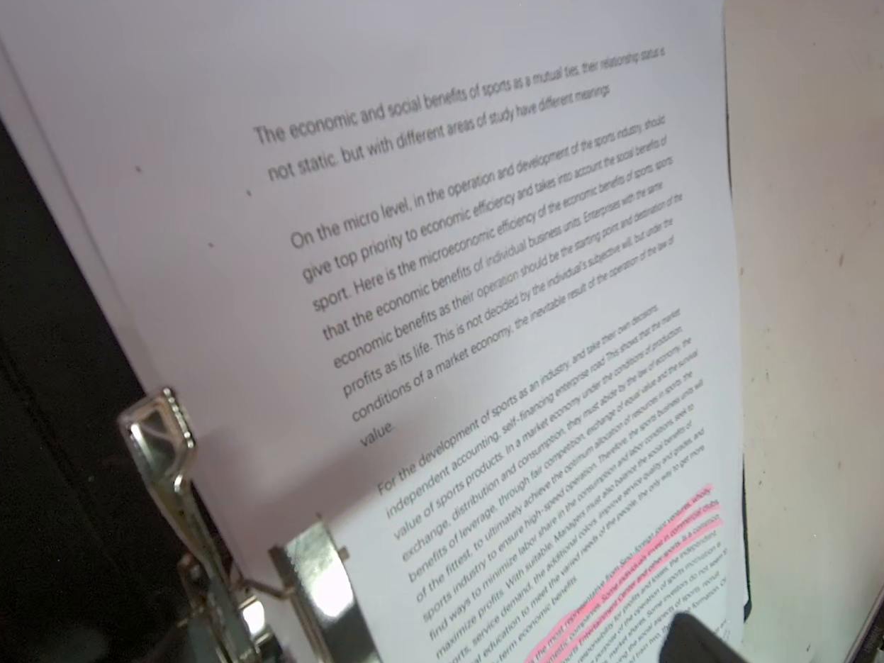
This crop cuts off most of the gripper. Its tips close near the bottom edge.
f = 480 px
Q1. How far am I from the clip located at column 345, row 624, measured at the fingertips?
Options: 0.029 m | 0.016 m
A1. 0.016 m

